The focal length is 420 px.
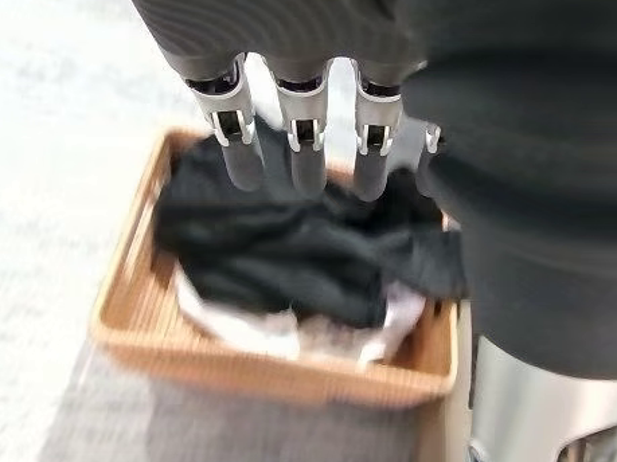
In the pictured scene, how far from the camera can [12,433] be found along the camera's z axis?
1.712 feet

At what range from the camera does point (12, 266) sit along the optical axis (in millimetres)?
643

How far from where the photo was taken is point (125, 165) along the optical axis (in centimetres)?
78.5

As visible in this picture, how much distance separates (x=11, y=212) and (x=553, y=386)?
80.3cm

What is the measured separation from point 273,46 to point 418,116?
39mm

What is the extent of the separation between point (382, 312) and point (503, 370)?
0.41 meters

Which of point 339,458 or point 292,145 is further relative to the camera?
point 339,458

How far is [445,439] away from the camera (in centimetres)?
43.5

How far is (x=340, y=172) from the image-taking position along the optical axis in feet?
1.88

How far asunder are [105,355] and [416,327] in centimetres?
43.8

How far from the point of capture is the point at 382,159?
0.16 metres

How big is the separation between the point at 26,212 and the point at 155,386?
353mm

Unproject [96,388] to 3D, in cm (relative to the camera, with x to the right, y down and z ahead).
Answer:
(-29.0, 21.7, 56.8)

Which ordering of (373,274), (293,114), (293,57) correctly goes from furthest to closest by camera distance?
(373,274)
(293,114)
(293,57)

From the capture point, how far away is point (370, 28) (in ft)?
0.26

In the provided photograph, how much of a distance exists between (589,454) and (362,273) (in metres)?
0.42

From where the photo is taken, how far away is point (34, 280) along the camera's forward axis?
63.8cm

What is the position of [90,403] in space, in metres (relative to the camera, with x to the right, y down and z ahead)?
(-0.292, 0.233, 0.557)

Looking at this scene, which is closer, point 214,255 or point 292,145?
point 292,145

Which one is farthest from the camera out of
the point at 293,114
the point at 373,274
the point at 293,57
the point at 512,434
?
the point at 373,274

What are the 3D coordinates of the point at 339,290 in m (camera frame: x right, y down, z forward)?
(0.035, 0.071, 0.480)

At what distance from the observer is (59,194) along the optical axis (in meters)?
0.72
